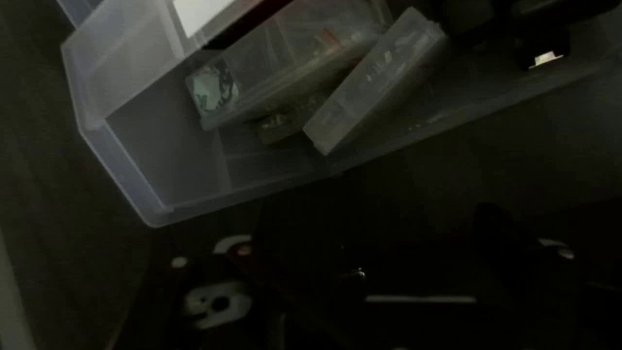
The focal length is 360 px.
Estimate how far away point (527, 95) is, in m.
0.302
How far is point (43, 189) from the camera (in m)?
0.172
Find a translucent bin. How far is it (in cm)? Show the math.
Position in the image: (406, 55)
Opposite edges: (321, 152), (436, 24)
Size in pixels = √((436 - 321)² + (152 - 24)²) = 172 px
Actual size ≈ 8.9 cm
Distance = focal length · actual size / size in pixels = 360 · 8.9 / 172 = 18.6 cm
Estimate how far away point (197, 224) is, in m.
0.240
